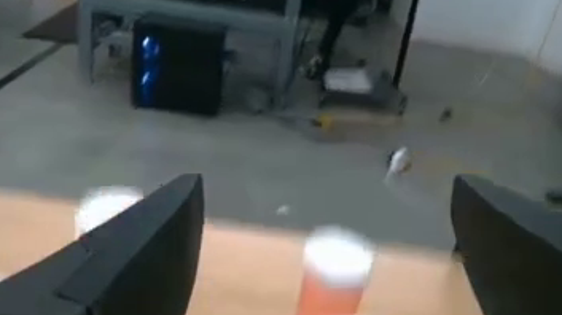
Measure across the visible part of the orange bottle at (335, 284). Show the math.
Physical span ~ 2.3 cm
Opposite edges: (301, 280), (364, 288)
Apparent span = sqrt((364 - 301)**2 + (288 - 280)**2) = 64 px
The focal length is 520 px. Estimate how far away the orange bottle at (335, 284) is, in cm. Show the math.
Depth = focal length * physical span / apparent span = 520 * 2.3 / 64 = 18.7 cm
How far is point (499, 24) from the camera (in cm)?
471.8
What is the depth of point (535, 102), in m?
3.613
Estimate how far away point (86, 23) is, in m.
2.962
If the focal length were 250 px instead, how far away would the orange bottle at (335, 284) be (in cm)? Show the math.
Depth = focal length * physical span / apparent span = 250 * 2.3 / 64 = 9.0 cm
